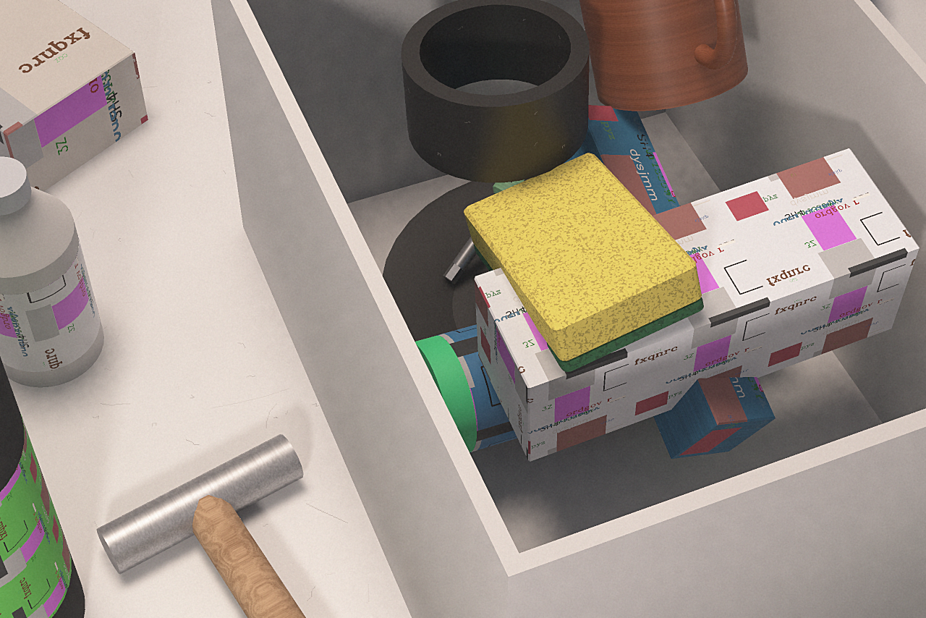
Point [439, 289] and the box near [757, 317]: which one is nearer to the camera? -> It's the box near [757, 317].
Check which of the sponge near [584, 260] and point [546, 529] is farther from the camera. -> It's point [546, 529].
distance camera point [66, 166] -> It's about 1.006 meters away.
At what distance from the camera does the hammer near [215, 526] appear? -> 0.820 meters, roughly.
What's the depth of point [482, 336] in this frame? -> That's 0.781 meters.
What's the depth of point [734, 312] in this frame? -> Around 0.737 meters.
